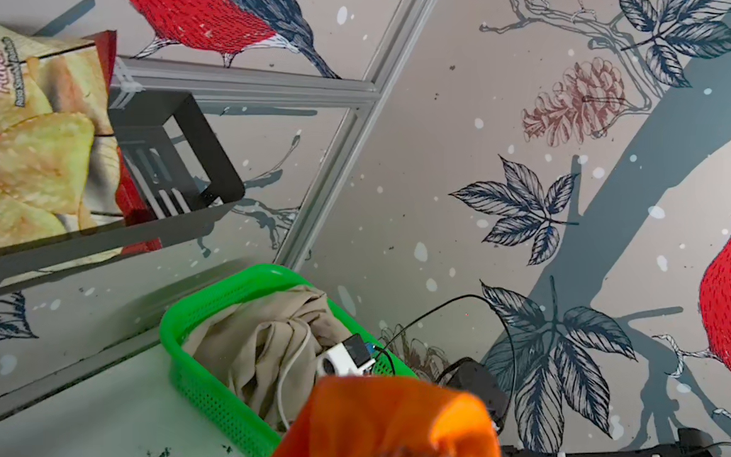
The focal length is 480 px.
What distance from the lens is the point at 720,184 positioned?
23.49 inches

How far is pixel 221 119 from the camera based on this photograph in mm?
691

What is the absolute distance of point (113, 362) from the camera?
782mm

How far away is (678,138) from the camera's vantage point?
61.3cm

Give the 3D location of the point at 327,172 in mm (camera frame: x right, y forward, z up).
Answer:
(-62, 948, 102)

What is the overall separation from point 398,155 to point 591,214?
1.169 feet

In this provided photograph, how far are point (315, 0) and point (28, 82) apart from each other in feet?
1.272

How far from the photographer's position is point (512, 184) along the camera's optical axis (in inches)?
30.26

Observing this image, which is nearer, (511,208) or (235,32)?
(235,32)

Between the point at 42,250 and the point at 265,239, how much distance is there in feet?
1.967

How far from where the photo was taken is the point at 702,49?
0.573 meters

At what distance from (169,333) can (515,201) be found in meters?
0.528

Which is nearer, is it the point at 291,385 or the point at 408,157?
the point at 291,385

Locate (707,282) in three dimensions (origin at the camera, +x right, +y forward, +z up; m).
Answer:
(0.515, 0.636, -0.078)

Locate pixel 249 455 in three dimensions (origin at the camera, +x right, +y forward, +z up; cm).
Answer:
(-14.4, 71.3, -28.4)

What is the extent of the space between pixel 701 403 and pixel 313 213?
758 mm

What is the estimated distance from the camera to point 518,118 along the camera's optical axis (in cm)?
73.9

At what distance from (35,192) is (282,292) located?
49.2cm

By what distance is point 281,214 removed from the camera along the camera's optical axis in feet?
3.123

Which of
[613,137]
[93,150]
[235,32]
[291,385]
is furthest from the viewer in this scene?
[291,385]

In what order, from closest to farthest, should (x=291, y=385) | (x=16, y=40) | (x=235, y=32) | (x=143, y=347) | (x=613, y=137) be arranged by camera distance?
(x=16, y=40)
(x=235, y=32)
(x=613, y=137)
(x=291, y=385)
(x=143, y=347)

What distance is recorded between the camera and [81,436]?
677 millimetres
